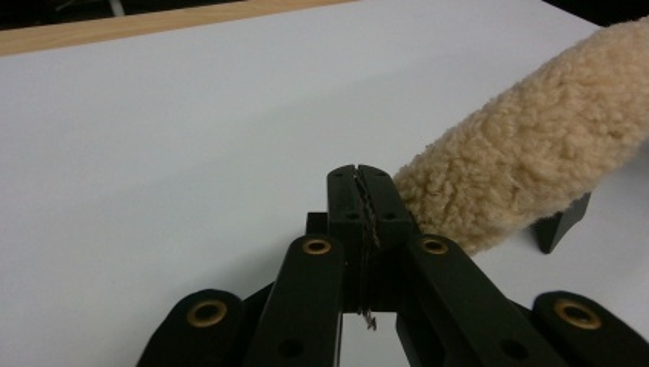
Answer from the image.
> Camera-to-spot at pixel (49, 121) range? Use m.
Around 0.215m.
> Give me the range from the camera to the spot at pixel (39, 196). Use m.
Around 0.177m.
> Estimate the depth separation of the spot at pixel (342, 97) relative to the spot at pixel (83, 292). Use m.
Around 0.129m.
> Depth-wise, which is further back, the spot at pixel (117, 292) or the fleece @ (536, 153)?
The spot at pixel (117, 292).
